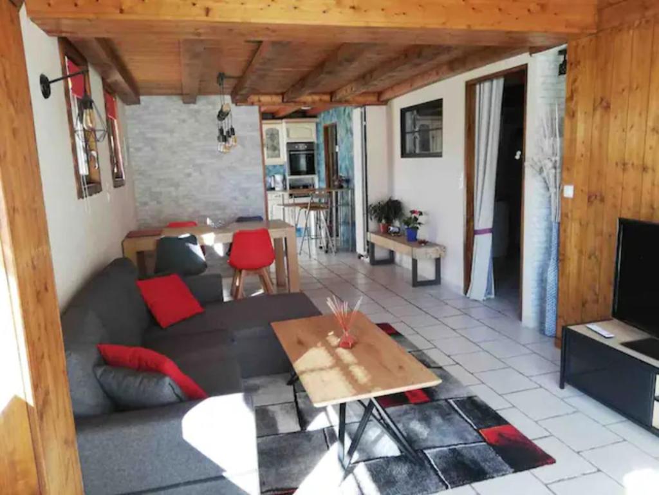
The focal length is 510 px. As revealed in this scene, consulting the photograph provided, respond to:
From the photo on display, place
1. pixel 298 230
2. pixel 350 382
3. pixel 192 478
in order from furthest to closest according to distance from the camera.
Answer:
1. pixel 298 230
2. pixel 350 382
3. pixel 192 478

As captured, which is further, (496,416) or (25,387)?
(496,416)

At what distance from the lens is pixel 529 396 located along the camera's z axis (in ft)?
10.5

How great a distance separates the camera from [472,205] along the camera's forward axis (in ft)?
17.7

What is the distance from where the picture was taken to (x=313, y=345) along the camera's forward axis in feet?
9.38

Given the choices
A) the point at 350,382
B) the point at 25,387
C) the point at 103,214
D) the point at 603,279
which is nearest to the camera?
the point at 25,387

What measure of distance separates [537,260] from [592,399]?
5.04 ft

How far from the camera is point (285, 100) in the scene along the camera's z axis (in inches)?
265

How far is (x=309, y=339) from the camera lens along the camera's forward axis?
2971mm

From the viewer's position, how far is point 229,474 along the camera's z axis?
1.95 m

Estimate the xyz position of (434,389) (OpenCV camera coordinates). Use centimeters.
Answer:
(69, 92, 332)

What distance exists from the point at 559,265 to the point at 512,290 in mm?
1887

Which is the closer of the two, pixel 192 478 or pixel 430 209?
pixel 192 478

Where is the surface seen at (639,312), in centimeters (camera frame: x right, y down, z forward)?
(178, 37, 292)

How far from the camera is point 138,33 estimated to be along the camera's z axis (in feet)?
9.62

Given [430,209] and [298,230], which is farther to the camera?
[298,230]

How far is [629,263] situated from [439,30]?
1773 mm

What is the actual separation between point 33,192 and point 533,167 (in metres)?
3.78

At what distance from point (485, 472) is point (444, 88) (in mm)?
4305

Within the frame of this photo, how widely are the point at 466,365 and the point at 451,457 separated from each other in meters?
1.21

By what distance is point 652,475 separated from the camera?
2.41m

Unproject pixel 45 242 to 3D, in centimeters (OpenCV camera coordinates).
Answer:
(-98, -2, 177)

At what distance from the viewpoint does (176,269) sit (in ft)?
14.9
